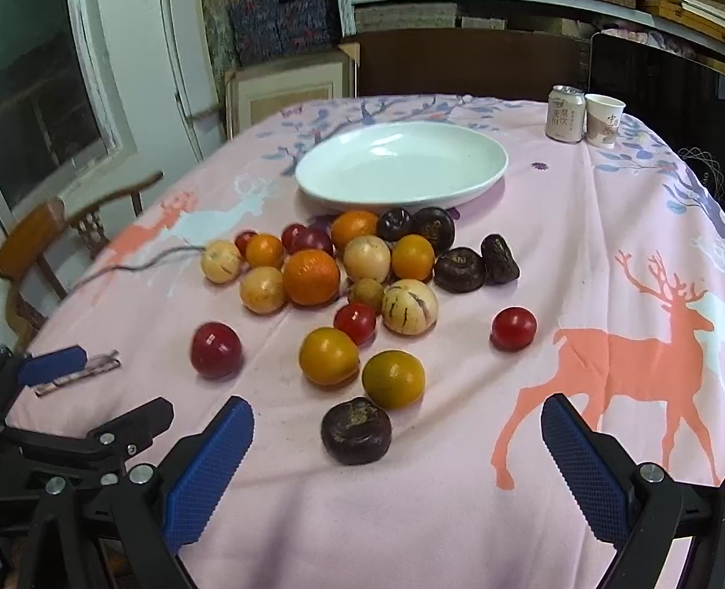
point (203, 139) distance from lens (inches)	57
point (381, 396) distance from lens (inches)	8
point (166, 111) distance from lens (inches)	47
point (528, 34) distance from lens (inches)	35
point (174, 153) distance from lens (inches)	52
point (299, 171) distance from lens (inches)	16
